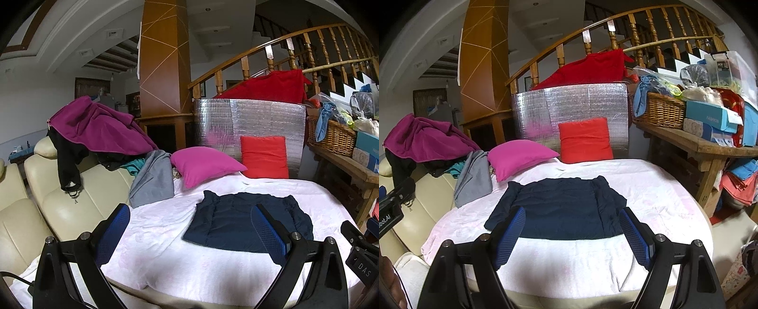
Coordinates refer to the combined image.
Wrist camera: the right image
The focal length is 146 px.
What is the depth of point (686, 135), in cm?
56.3
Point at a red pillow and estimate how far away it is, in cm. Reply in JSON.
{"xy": [585, 140], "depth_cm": 109.6}
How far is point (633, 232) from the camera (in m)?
0.085
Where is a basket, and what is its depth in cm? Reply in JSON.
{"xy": [660, 109], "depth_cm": 71.0}
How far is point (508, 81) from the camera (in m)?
1.077
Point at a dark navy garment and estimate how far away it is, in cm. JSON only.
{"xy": [564, 209], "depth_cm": 47.5}
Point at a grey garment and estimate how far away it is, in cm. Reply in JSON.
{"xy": [474, 178], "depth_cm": 74.3}
